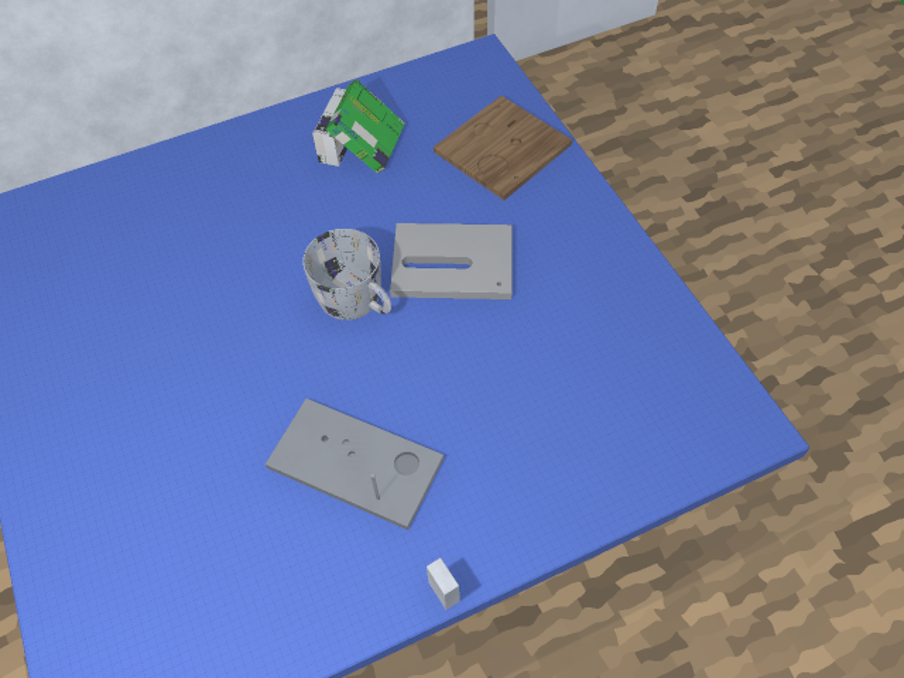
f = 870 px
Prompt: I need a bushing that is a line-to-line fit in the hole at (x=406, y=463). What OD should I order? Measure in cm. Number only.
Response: 3.0

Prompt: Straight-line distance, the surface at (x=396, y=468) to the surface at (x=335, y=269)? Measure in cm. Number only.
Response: 30.5

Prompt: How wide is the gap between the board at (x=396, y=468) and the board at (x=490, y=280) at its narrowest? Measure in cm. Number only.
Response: 18.5

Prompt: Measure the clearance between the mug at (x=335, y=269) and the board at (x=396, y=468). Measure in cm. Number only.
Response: 12.4

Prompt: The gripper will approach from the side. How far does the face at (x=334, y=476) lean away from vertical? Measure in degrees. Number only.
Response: 90

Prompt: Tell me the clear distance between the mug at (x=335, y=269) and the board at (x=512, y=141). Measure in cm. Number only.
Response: 22.1

